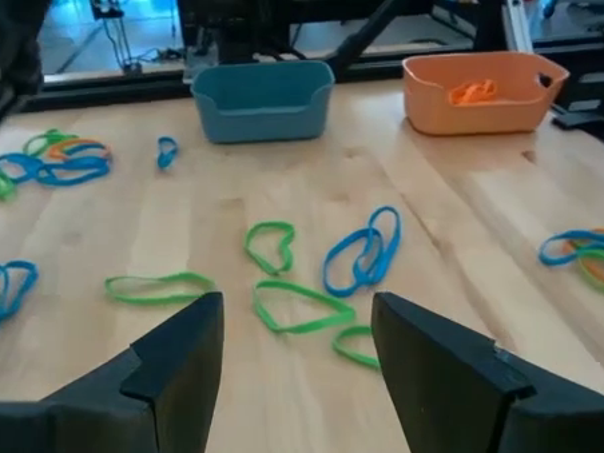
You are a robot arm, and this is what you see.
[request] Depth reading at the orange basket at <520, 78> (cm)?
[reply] 49.8
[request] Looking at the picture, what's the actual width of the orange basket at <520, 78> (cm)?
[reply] 15.1
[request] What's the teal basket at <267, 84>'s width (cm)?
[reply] 14.2
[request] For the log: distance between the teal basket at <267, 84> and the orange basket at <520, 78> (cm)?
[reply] 29.5
